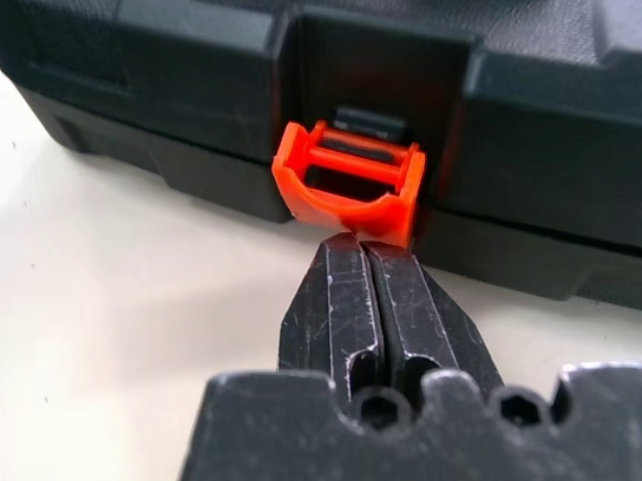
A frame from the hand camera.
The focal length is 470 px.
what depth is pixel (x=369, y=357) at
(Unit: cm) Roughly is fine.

6 cm

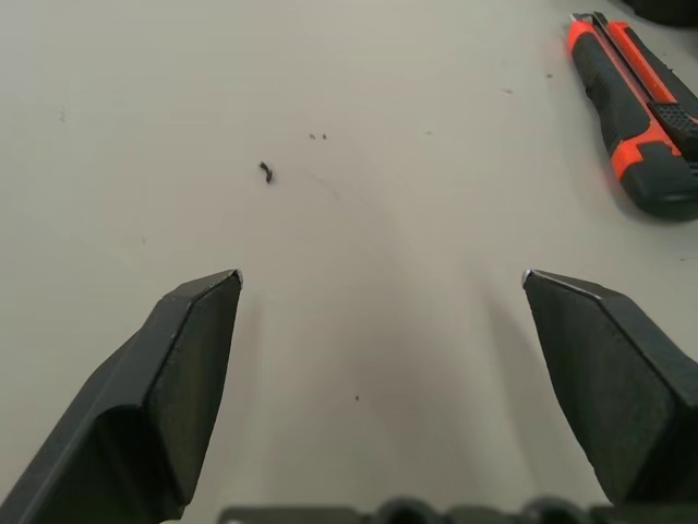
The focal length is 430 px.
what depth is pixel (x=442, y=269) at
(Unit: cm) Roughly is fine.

14 cm

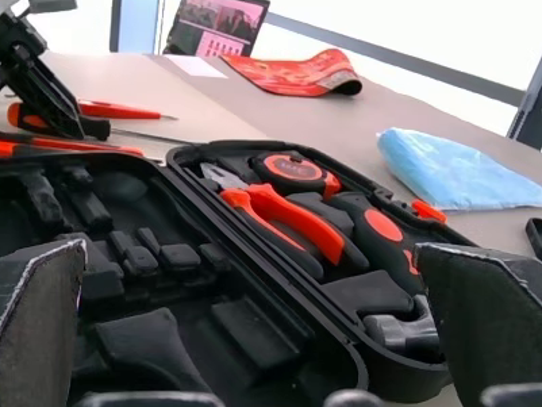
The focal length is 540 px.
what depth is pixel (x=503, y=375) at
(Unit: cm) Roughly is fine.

8 cm

